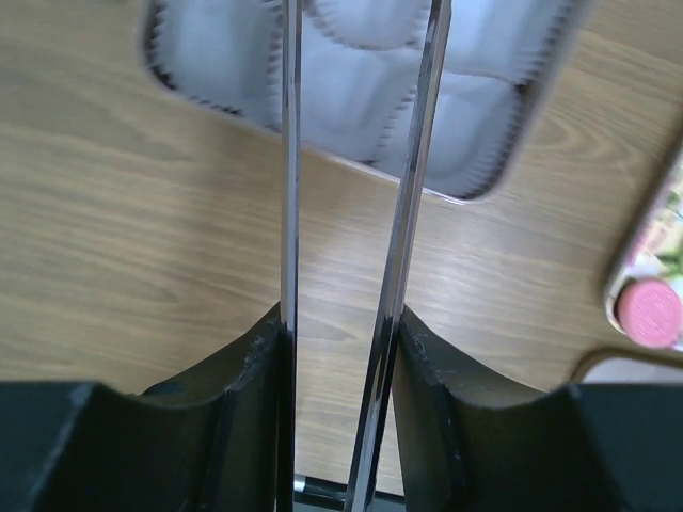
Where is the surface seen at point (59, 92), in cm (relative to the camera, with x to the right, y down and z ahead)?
(-16.3, -9.5, 23.5)

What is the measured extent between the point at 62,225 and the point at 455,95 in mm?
252

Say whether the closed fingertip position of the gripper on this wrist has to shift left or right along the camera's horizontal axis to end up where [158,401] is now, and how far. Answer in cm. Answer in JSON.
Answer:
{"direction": "left", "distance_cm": 2.6}

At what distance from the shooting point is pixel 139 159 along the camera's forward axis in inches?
9.81

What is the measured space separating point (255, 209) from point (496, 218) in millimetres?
155

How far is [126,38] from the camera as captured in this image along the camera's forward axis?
0.749ft

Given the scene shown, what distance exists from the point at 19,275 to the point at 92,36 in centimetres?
15.7

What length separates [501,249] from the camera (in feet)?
0.911

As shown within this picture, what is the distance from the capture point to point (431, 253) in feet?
0.907

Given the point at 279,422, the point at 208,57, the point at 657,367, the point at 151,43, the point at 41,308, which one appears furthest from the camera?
the point at 657,367

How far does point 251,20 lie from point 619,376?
346 mm

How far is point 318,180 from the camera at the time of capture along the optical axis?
0.846 feet

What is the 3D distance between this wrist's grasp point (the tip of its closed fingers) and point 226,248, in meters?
0.143

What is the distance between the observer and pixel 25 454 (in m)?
0.031

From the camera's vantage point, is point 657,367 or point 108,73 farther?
point 657,367

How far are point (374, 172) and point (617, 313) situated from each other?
8.00 inches

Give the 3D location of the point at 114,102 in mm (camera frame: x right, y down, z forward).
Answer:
(-133, -90, 239)

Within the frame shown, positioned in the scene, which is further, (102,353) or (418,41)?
(102,353)

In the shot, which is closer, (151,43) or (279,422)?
(279,422)

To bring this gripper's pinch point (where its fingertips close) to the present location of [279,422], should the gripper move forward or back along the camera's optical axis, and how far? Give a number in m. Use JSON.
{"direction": "back", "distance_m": 0.042}

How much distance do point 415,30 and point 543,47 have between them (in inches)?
2.63

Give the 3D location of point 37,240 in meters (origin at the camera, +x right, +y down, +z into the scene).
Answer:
(-0.195, -0.012, 0.261)

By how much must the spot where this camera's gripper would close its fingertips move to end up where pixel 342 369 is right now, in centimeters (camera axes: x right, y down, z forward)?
(0.0, 6.2, 15.2)

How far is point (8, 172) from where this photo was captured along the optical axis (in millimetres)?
248

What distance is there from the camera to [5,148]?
0.244 metres

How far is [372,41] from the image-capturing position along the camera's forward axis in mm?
208

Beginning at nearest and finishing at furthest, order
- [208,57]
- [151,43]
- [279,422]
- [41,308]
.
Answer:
1. [279,422]
2. [151,43]
3. [208,57]
4. [41,308]
